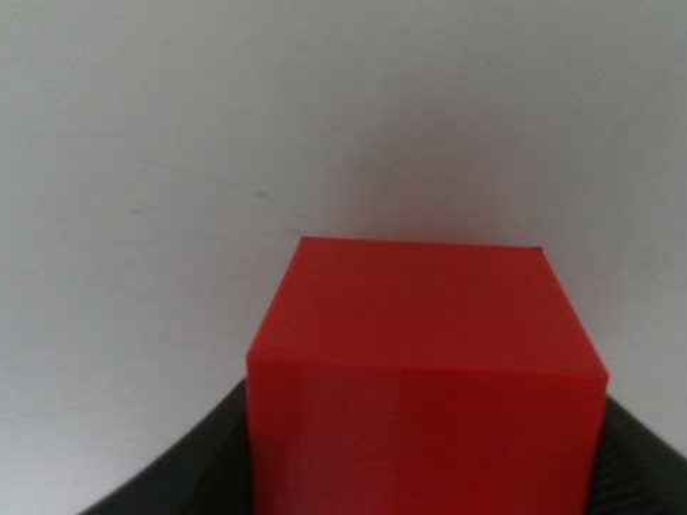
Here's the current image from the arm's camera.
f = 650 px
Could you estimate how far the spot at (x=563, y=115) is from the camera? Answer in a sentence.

In this image, the depth of the spot at (x=563, y=115) is roughly 135 mm.

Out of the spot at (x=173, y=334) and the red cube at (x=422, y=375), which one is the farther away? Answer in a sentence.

Of the spot at (x=173, y=334) and the red cube at (x=422, y=375), the one sitting further away is the spot at (x=173, y=334).

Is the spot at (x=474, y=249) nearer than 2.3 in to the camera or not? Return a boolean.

false

